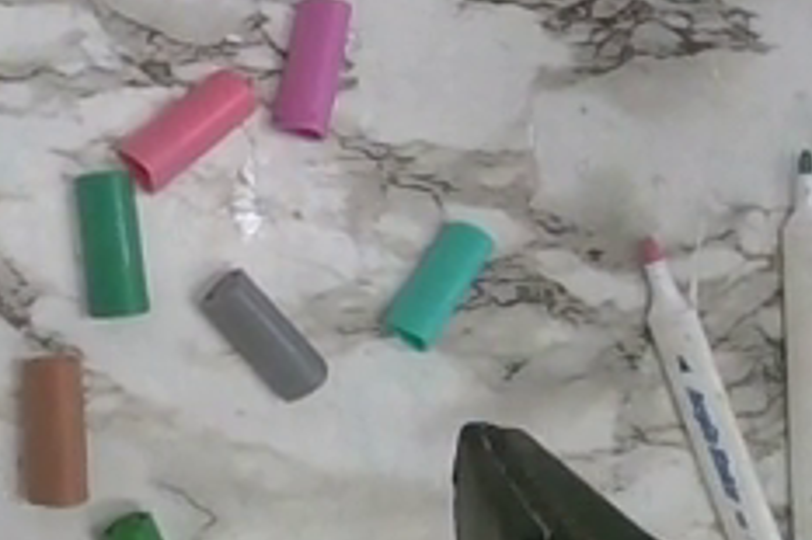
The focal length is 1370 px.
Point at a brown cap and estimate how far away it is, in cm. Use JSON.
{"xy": [54, 444], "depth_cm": 28.0}
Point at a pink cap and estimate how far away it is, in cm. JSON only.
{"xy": [193, 127], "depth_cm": 28.9}
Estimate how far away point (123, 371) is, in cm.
29.3
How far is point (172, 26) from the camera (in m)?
0.30
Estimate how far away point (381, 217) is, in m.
0.32
